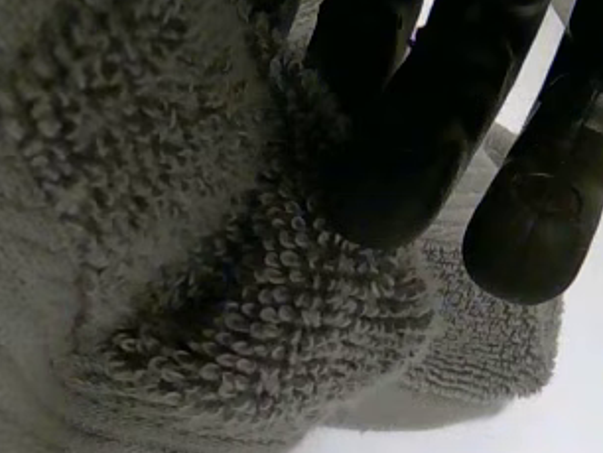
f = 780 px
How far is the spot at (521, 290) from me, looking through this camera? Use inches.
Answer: about 5 inches
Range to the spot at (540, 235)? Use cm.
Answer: about 11 centimetres
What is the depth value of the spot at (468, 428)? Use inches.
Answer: about 10 inches
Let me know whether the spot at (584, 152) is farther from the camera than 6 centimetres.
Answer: yes
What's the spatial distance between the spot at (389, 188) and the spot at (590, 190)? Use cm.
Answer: about 3 centimetres
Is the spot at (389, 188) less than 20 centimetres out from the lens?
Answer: yes
